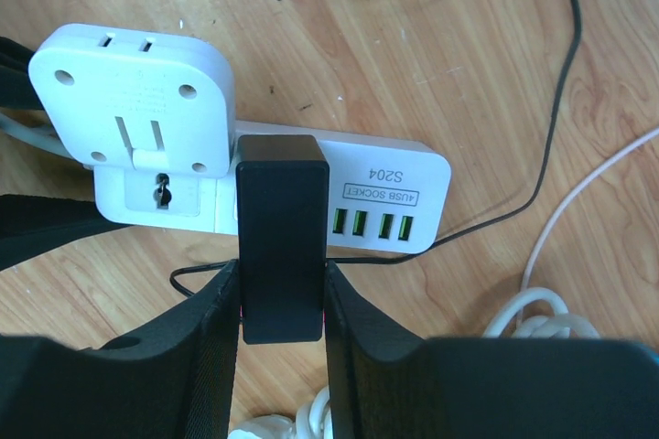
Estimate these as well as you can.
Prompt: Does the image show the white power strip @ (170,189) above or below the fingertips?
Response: above

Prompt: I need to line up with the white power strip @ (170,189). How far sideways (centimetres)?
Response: 5.2 to the left

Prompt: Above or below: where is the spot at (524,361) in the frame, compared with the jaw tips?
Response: below

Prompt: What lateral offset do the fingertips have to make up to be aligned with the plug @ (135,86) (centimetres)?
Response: 4.7 to the left

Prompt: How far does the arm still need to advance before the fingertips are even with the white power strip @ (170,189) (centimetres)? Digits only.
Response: 4.1

